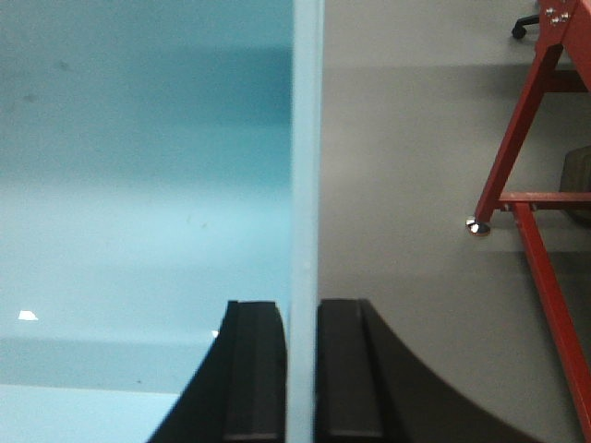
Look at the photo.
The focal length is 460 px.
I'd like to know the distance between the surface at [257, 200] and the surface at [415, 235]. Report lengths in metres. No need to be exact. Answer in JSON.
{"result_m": 1.3}
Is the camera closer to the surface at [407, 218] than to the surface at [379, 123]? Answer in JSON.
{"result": true}
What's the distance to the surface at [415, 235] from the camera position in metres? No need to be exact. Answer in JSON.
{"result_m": 1.5}
